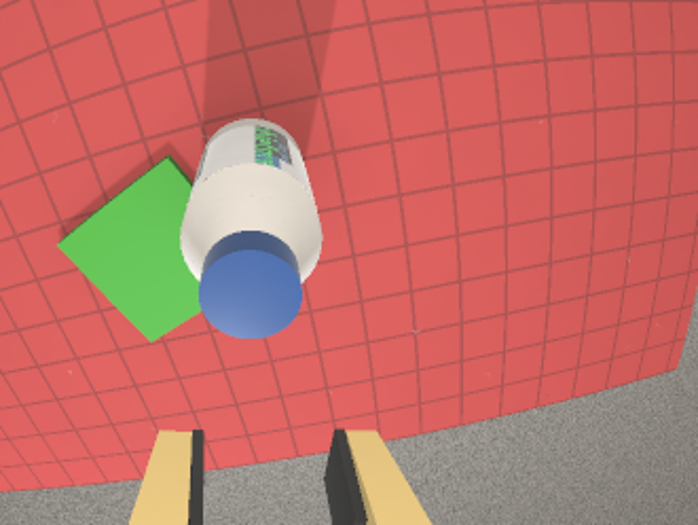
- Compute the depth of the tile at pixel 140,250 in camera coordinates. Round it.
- 26 centimeters
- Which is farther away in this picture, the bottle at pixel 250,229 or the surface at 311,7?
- the surface at 311,7
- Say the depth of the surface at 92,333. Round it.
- 29 centimeters
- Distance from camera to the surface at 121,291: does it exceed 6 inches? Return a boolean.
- true
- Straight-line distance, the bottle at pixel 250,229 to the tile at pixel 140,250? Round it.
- 13 centimeters
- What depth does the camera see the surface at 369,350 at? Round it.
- 32 centimeters
